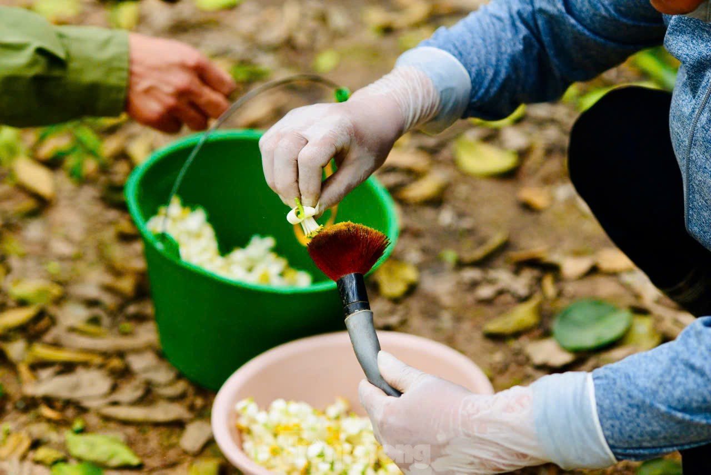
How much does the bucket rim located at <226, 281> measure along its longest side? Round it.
about 28 cm
